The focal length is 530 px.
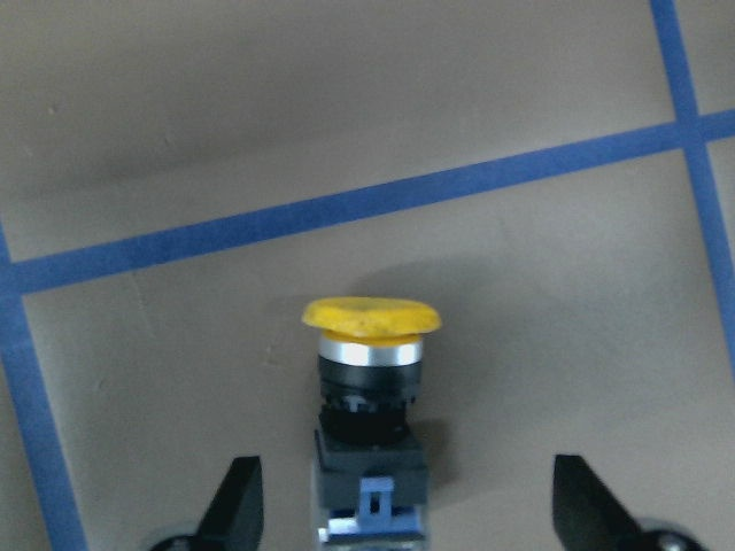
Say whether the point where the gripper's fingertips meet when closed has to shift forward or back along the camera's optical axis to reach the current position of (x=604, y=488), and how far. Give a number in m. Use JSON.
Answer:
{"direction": "back", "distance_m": 0.032}

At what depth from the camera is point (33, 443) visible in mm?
160

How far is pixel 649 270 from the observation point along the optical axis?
7.58 inches

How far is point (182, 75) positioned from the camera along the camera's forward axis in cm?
16.8

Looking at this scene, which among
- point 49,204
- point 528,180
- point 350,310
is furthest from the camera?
point 528,180

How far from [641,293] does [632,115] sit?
0.212 feet

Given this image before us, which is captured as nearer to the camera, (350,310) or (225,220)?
(350,310)

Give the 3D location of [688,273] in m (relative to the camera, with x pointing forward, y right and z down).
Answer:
(0.195, 0.116, 0.000)

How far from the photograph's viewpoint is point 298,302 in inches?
6.80

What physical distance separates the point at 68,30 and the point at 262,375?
0.403ft

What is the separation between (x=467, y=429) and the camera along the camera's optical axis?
0.18 metres

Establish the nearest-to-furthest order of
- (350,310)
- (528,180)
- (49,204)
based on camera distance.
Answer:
(350,310) → (49,204) → (528,180)

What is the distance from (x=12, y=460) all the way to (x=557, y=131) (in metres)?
0.21

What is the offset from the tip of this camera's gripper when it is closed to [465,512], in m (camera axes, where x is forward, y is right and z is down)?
(0.020, 0.020, 0.023)

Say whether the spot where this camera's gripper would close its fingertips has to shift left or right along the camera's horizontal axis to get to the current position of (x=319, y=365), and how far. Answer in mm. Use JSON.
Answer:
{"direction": "left", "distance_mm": 27}

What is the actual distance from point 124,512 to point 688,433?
7.69 inches

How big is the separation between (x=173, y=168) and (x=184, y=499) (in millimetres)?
104

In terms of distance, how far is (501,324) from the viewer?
18.4 centimetres

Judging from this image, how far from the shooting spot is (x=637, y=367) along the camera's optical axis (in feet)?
0.63

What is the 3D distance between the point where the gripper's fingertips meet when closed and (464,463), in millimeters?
29

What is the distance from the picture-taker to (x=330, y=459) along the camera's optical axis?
0.455 ft

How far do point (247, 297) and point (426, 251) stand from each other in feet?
0.20

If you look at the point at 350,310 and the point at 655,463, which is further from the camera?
the point at 655,463

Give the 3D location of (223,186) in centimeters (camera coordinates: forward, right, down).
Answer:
(16.9, -4.7, -2.8)

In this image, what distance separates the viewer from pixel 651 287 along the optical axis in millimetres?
193

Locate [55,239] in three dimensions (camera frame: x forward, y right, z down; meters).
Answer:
(0.161, -0.096, -0.011)

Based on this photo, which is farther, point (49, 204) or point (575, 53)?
point (575, 53)
